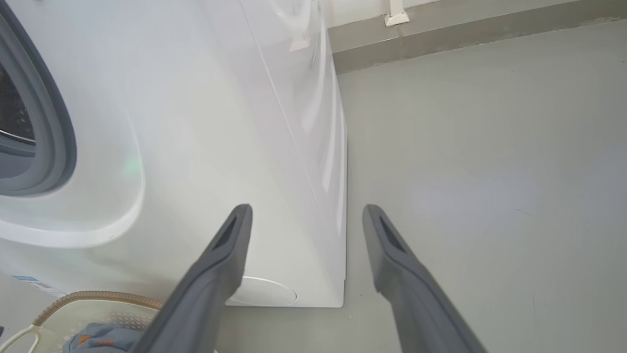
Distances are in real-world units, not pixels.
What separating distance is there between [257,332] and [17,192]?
32.1cm

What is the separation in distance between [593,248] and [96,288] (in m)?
0.674

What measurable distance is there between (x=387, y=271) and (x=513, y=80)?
674 millimetres

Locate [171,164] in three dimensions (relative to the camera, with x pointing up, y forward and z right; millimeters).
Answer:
(8, 181, -95)

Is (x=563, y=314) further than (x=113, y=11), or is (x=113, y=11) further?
(x=563, y=314)

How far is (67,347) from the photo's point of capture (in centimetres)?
35.9

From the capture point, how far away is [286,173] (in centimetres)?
19.1

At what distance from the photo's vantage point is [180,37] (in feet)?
0.384

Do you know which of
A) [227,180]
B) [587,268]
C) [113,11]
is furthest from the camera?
[587,268]

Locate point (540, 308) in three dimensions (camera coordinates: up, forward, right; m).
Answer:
(-0.145, 0.314, 0.249)

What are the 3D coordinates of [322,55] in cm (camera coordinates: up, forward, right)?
(17.5, 39.6, 1.3)

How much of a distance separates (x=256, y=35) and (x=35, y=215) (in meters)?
0.346

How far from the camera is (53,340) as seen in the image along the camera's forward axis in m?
0.356

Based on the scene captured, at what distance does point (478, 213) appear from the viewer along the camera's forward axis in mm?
411

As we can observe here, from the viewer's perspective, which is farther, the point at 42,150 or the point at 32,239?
the point at 32,239

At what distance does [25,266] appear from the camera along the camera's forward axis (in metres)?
0.375

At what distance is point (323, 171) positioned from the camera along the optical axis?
0.311 meters

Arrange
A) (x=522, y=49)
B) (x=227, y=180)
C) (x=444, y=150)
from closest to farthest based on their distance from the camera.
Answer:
(x=227, y=180)
(x=444, y=150)
(x=522, y=49)

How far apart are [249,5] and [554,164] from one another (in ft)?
1.615

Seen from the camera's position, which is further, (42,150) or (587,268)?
(587,268)

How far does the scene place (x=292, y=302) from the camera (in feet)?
1.151

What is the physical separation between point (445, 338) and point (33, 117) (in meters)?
0.270

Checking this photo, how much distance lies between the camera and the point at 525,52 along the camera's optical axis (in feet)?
2.072
